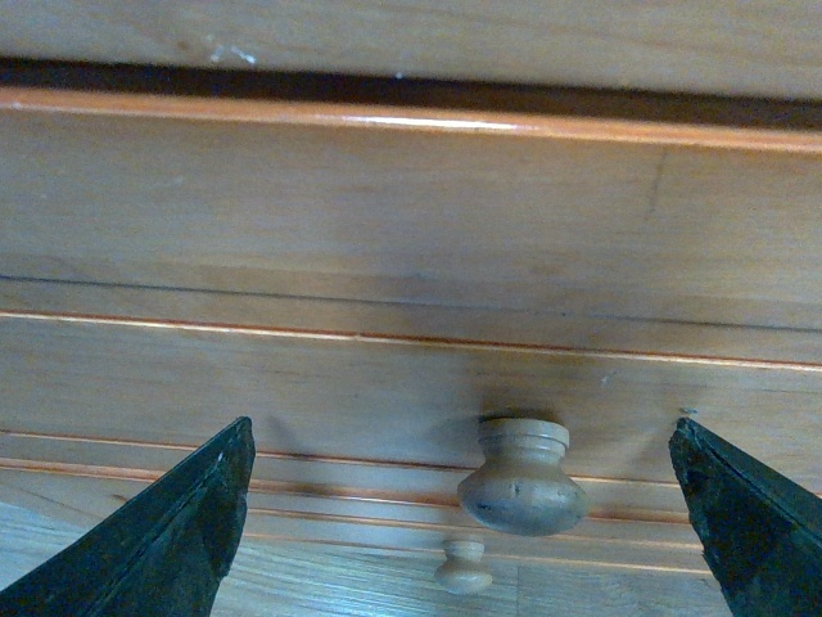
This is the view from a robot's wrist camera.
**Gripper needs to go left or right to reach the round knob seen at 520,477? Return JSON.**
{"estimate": "right"}

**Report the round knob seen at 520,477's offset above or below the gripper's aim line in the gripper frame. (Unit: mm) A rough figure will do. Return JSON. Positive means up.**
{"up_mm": -2}

